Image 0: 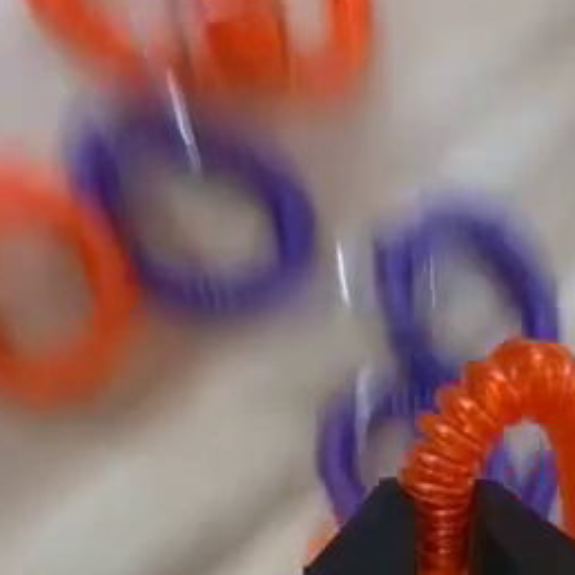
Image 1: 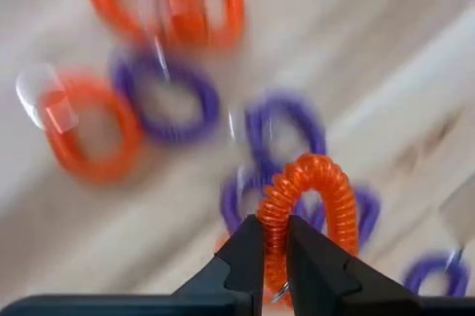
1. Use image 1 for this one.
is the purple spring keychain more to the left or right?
left
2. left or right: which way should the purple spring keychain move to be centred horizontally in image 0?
right
